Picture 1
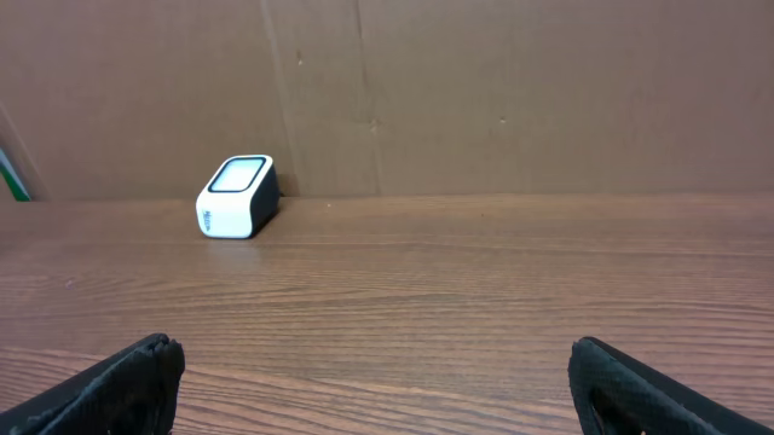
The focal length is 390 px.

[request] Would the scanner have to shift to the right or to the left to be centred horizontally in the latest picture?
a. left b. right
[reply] b.
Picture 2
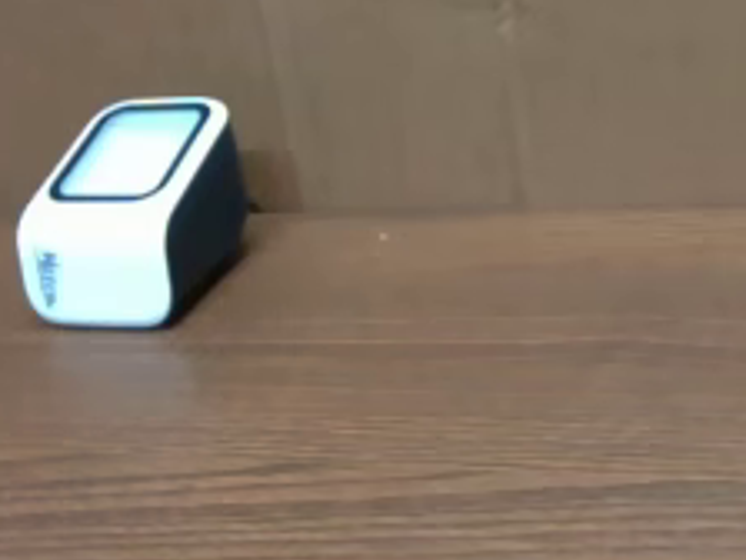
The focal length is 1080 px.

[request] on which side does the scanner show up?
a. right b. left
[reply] b.
